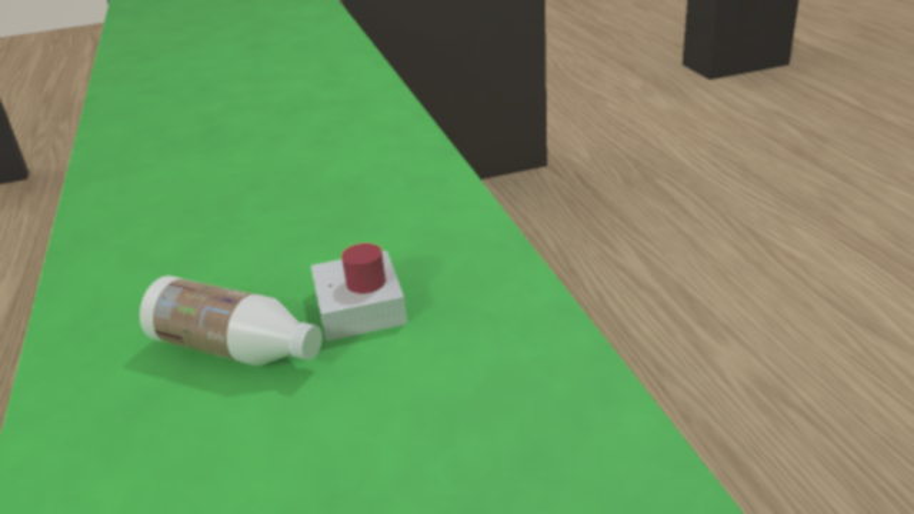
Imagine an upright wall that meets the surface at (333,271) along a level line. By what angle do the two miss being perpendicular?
about 0 deg

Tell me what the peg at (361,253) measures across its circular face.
about 38 mm

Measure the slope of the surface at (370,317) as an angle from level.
about 90 deg

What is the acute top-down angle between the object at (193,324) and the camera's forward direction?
about 64 deg

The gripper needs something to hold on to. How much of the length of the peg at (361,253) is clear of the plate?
about 33 mm

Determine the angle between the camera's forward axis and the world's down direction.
about 58 deg

